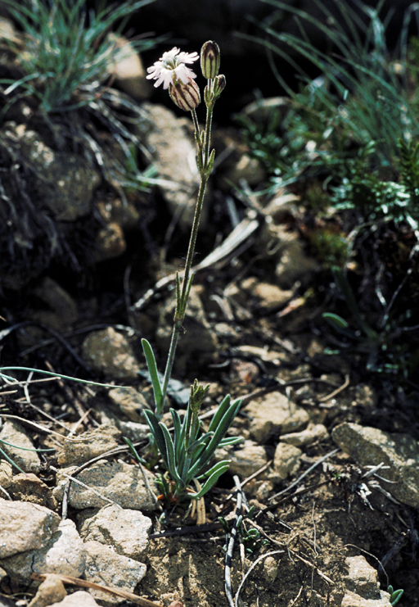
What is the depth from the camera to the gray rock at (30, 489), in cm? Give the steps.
Edges: (8, 489), (57, 501)
True span across the view ≈ 17.4 cm
Span in pixels = √((57 - 8)² + (501 - 489)²) = 50 px
Focal length ≈ 510 px
Depth = focal length · true span / span in pixels = 510 · 17.4 / 50 = 177.5 cm
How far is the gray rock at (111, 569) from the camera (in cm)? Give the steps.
Edges: (110, 546), (110, 605)
True span across the view ≈ 18.5 cm
Span in pixels = 605 - 546 = 59 px
Depth = focal length · true span / span in pixels = 510 · 18.5 / 59 = 159.9 cm
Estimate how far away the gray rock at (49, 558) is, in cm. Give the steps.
Edges: (3, 569), (74, 522)
True span across the view ≈ 25.2 cm
Span in pixels = √((74 - 3)² + (569 - 522)²) = 85 px
Depth = focal length · true span / span in pixels = 510 · 25.2 / 85 = 151.2 cm
